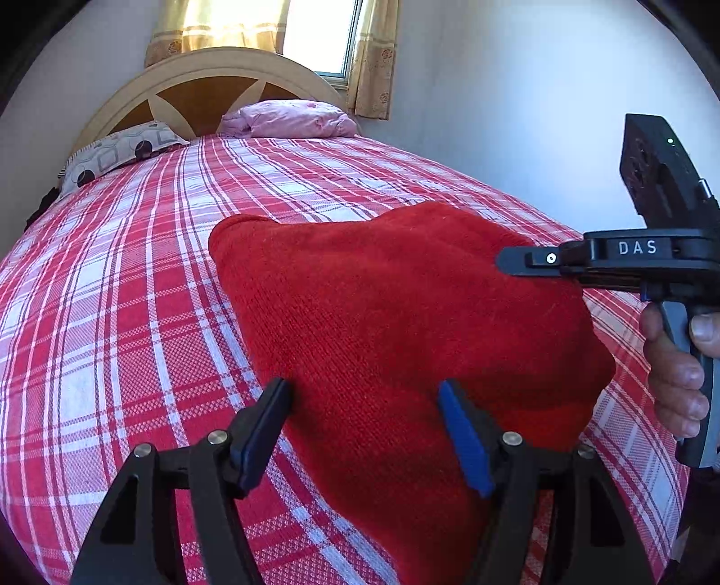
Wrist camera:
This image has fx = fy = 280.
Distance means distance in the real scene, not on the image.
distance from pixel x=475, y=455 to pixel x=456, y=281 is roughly 10.4 cm
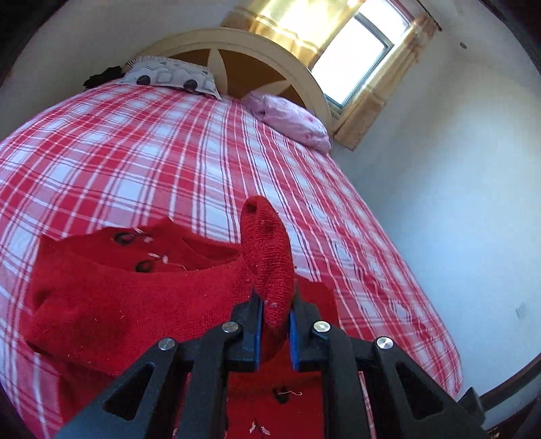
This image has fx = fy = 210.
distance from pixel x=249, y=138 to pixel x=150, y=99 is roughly 47.4 cm
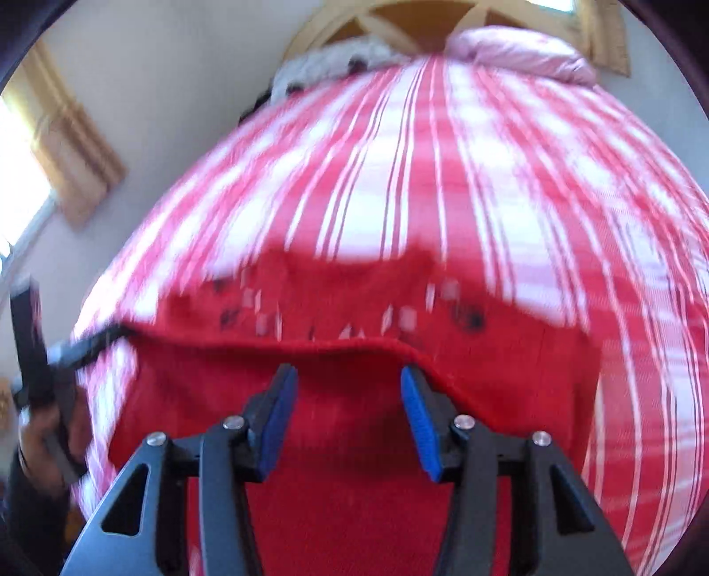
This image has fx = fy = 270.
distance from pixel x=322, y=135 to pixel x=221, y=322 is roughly 42.5 cm
